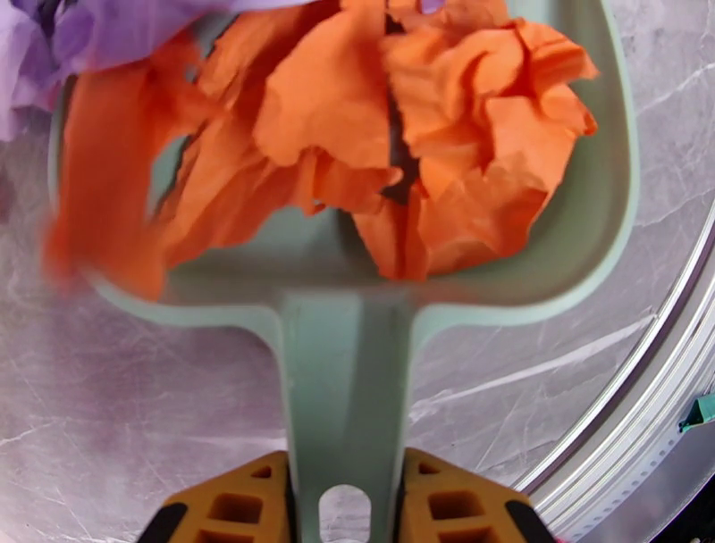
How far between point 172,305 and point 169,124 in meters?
0.04

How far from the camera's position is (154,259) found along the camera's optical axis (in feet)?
0.26

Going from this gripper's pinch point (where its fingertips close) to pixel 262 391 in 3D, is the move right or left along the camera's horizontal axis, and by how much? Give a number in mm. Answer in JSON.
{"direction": "left", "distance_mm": 31}

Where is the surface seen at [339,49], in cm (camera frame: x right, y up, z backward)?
(-0.2, 4.6, -6.4)

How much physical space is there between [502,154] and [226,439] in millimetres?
130

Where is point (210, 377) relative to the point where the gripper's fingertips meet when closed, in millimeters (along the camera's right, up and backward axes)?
(-48, 16, -26)

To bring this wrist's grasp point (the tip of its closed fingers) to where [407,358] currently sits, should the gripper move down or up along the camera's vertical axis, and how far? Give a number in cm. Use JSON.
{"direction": "up", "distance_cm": 3.4}

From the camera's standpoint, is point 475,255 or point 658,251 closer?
point 475,255

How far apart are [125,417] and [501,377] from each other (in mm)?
146

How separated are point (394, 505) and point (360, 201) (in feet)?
0.22

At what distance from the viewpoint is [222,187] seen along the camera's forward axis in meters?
0.08

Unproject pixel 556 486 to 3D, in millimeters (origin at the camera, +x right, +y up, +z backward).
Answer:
(123, -122, -170)

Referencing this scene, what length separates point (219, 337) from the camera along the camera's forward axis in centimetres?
11.1

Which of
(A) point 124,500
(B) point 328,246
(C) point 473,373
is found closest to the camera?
(B) point 328,246

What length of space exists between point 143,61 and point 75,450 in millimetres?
173

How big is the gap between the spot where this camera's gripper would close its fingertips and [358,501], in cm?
7.8

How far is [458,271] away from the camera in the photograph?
0.292 feet

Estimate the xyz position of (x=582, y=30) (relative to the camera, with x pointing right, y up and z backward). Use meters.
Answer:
(0.064, 0.069, -0.068)

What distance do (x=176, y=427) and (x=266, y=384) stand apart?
4.5 centimetres

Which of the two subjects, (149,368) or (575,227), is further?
(149,368)

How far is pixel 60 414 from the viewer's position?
12.1 centimetres

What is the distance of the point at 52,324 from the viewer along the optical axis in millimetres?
104

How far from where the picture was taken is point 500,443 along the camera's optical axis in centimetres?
14.2

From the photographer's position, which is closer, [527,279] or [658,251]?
[527,279]

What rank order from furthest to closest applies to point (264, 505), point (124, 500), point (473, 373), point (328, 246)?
point (124, 500), point (473, 373), point (328, 246), point (264, 505)

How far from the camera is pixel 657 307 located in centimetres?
12.5

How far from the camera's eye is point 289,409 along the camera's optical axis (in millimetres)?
70
